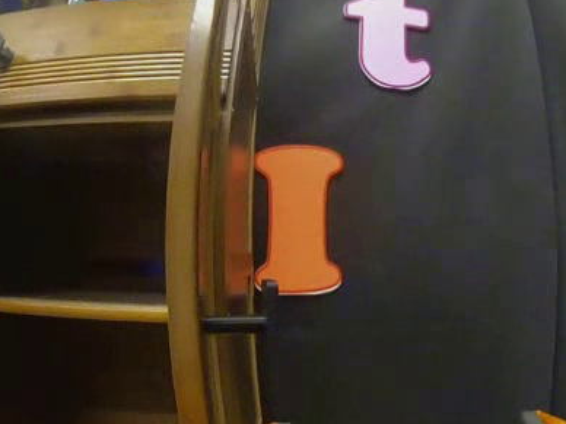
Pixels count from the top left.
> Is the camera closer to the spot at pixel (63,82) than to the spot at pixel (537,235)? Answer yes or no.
yes
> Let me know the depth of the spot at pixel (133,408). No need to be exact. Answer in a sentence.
From the viewpoint of this photo, the spot at pixel (133,408) is 80 cm away.
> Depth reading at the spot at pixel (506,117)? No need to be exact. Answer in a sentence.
Seen from the camera, the spot at pixel (506,117) lies at a depth of 99 cm.
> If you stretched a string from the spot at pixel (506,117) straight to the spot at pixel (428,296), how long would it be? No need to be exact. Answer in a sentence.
The straight-line distance between the spot at pixel (506,117) and the spot at pixel (428,296) is 51 cm.
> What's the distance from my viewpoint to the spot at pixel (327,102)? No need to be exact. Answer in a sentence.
Relative to the camera, the spot at pixel (327,102) sits at a depth of 100 cm.
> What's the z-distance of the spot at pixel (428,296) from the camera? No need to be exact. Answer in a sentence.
Seen from the camera, the spot at pixel (428,296) lies at a depth of 94 cm.
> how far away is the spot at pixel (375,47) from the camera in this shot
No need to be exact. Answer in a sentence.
The range from the camera to the spot at pixel (375,47) is 101 cm.
